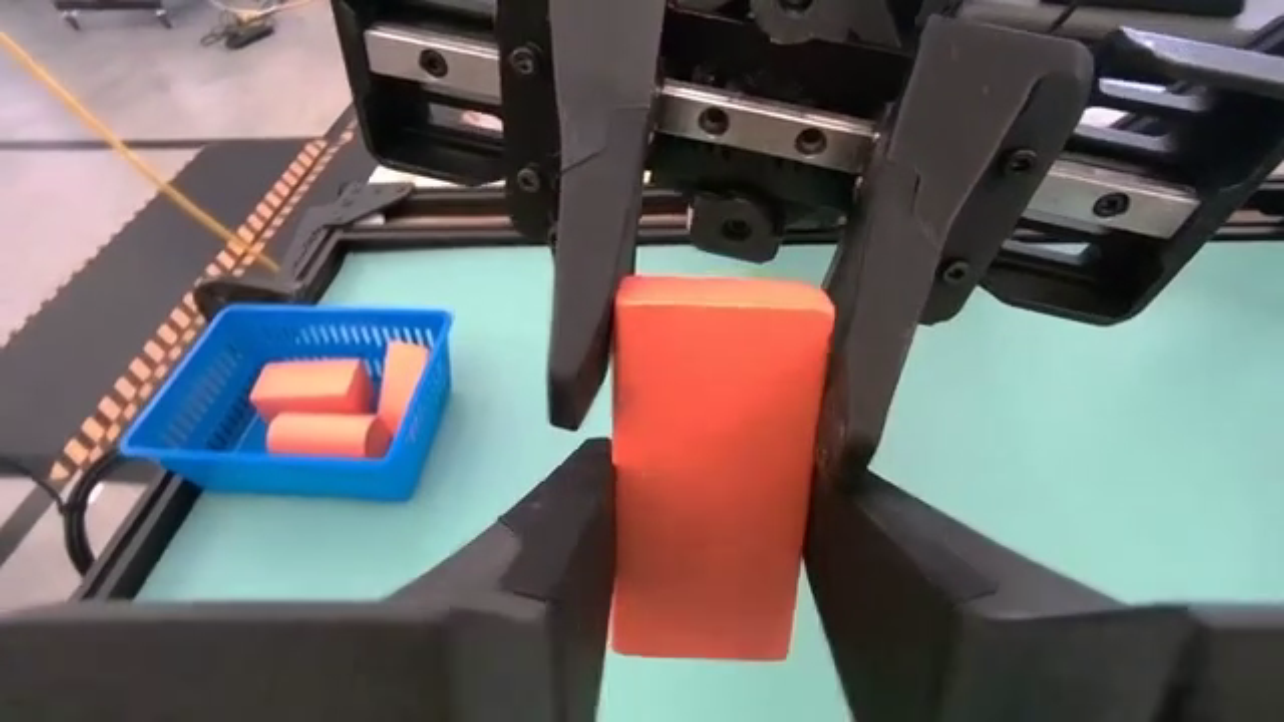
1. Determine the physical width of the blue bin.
0.157 meters
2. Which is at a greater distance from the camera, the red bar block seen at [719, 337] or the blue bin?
the blue bin
